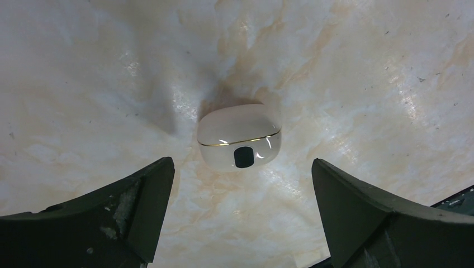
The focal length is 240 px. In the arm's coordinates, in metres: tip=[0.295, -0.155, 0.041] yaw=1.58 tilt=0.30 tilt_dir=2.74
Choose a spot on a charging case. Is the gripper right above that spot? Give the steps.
Charging case: pixel (239, 130)
Going straight down, the gripper lands at: (240, 165)
Offset right in the image ≈ 0.000 m
Offset up in the image ≈ 0.024 m
Image right, in the arm's axes = (cos(yaw), sin(yaw)) = (cos(1.58), sin(1.58)) = (-0.009, 1.000)
Image up, in the arm's axes = (-sin(yaw), cos(yaw)) = (-1.000, -0.009)
Move = offset right * image right + offset up * image up = 0.000 * (-0.009, 1.000) + 0.024 * (-1.000, -0.009) = (-0.024, 0.000) m
Goal = tip + move = (0.295, -0.155) + (-0.024, 0.000) = (0.271, -0.155) m
Length of the move = sqrt((-0.024)^2 + 0.000^2) = 0.024 m
Lined up (within 0.02 m)? 0.024 >= 0.02, so no
